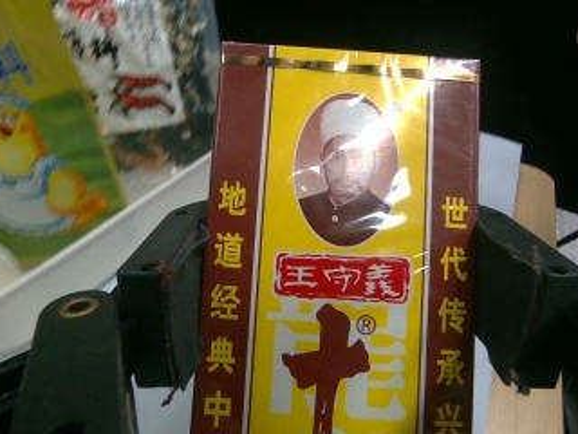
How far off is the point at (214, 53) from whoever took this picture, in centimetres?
I'd say 27.4 cm.
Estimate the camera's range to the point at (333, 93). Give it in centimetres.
The camera is 7.8 cm from the point at (333, 93).
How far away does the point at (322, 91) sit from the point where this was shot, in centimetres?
7.8 cm, roughly.
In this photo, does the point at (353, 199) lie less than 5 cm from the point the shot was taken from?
no
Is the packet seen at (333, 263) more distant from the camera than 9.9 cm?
no
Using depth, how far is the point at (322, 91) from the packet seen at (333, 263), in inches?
Looks like 1.3 in.
